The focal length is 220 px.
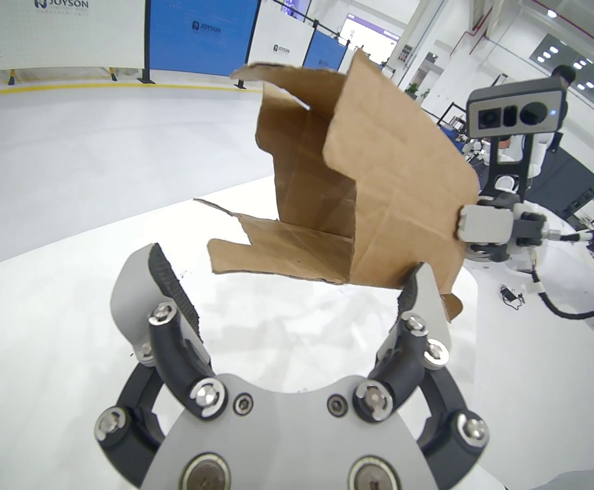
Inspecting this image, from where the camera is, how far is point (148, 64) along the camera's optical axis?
2.264 meters

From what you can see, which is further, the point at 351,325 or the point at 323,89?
the point at 351,325

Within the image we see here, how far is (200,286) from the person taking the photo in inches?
12.23

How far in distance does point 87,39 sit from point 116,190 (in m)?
1.820

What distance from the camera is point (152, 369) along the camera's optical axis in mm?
81

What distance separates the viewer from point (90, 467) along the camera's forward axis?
0.162m

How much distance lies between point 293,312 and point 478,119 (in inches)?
11.82

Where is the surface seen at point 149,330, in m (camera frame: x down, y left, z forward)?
(0.028, 0.049, 0.077)

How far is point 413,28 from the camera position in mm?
4141

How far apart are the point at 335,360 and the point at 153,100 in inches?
110.14

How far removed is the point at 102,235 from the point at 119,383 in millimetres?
204

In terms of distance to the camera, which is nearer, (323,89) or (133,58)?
(323,89)

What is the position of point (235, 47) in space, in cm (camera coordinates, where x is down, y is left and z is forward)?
(-275.2, 72.3, 286.3)

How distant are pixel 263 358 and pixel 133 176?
1.545m

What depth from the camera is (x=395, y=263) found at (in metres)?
0.112

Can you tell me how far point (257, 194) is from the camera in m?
0.504

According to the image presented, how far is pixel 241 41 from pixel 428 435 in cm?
408.0

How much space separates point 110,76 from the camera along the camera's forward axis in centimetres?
209.7

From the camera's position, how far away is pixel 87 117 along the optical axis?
1.566 meters

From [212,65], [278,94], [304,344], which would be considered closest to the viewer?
[278,94]

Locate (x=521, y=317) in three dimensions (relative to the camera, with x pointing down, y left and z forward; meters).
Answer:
(0.655, -2.295, 2.025)

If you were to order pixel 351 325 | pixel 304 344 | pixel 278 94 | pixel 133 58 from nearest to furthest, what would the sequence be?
1. pixel 278 94
2. pixel 304 344
3. pixel 351 325
4. pixel 133 58

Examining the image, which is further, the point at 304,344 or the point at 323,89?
the point at 304,344
